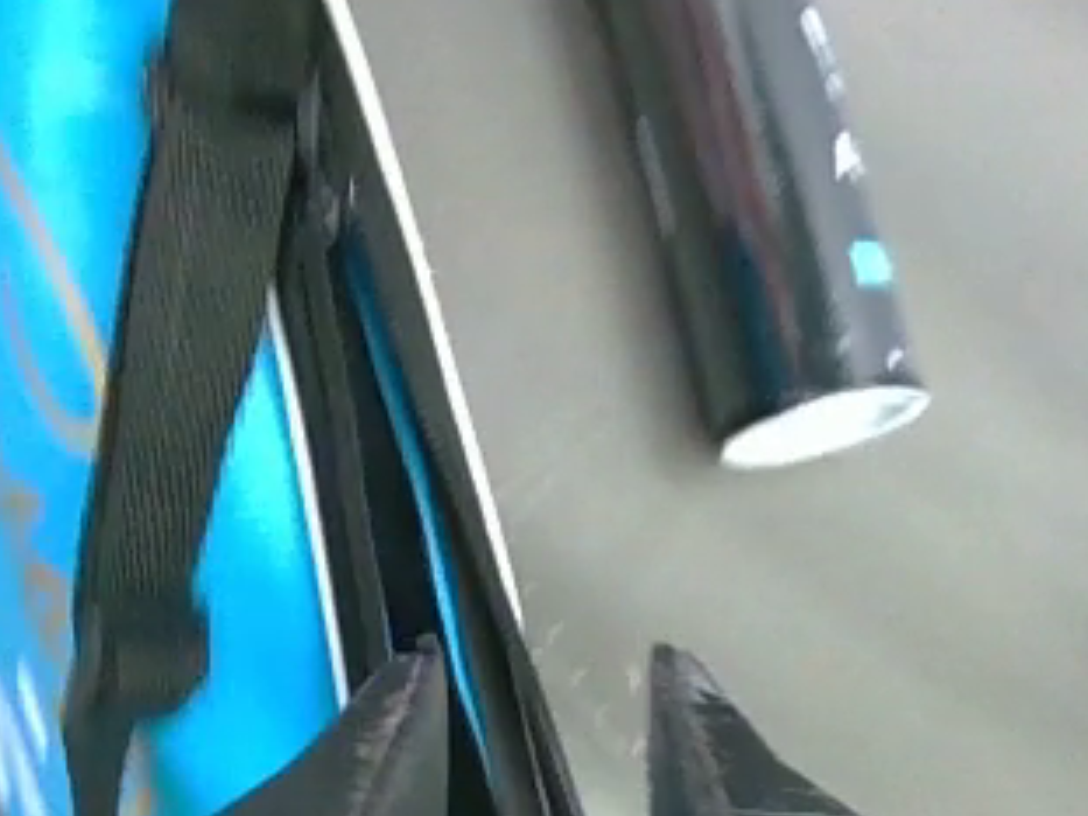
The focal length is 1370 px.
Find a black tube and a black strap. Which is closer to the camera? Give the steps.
Black tube: at (774, 253), depth ≈ 43.0 cm
Black strap: at (229, 85), depth ≈ 18.9 cm
Comparison: 18.9 < 43.0
Answer: black strap
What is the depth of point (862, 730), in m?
0.457
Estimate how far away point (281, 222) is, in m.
0.191
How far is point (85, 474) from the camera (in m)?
0.206
